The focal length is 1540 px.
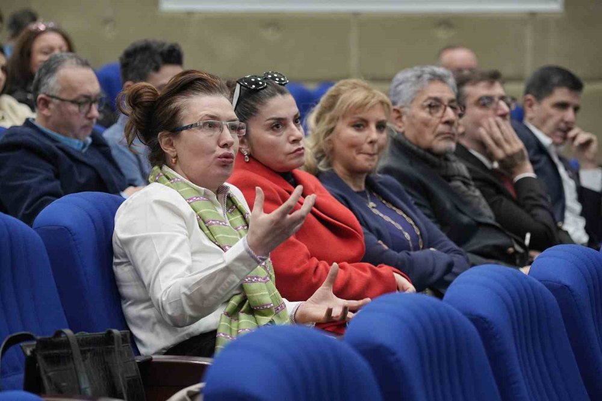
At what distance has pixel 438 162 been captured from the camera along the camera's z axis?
20.4 feet

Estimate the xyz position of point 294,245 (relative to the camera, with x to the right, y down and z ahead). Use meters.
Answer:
(-0.02, 0.13, 4.33)

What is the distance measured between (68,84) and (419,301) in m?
3.25

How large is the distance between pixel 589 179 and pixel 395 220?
2.82m

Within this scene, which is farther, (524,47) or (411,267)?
(524,47)

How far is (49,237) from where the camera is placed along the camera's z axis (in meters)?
3.45

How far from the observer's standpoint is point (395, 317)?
2260 millimetres

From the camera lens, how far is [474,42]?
10.5 metres

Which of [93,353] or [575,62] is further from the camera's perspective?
[575,62]

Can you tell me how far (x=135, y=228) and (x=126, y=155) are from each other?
9.04 ft

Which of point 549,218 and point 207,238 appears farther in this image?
point 549,218

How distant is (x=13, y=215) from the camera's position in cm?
479

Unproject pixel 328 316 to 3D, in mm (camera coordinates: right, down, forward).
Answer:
(63, 266, 3539)

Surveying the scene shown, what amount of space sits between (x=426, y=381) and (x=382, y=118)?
323 centimetres

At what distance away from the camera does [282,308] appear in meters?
3.77

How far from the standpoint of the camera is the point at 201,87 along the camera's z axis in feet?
12.6

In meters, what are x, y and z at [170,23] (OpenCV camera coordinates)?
(-0.86, -1.16, 10.12)

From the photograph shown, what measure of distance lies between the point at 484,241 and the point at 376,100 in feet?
3.35

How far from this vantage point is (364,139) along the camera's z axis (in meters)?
5.31

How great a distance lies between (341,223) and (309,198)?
5.40ft

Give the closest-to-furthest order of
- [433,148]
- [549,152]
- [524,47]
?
1. [433,148]
2. [549,152]
3. [524,47]

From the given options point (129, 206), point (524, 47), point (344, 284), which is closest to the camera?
point (129, 206)

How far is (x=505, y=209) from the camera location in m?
6.66
